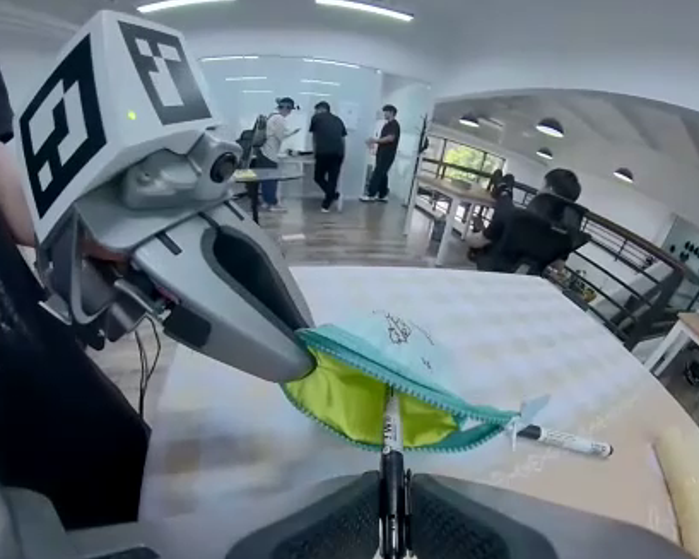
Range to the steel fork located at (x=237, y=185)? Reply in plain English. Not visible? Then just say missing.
missing

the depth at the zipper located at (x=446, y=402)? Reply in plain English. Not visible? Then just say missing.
I'd estimate 11.4 cm.

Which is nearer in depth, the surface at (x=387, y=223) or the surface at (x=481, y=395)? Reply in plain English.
The surface at (x=481, y=395) is in front.

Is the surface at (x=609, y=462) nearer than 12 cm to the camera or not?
no

